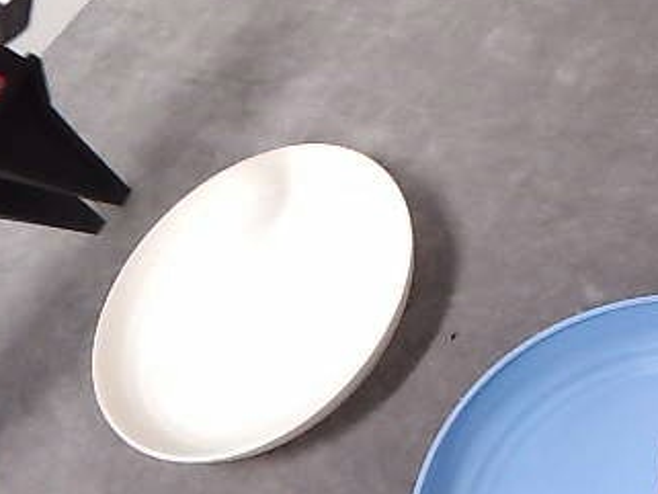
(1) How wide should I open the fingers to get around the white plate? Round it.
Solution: 19 cm
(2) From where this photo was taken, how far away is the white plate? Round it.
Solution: 51 cm
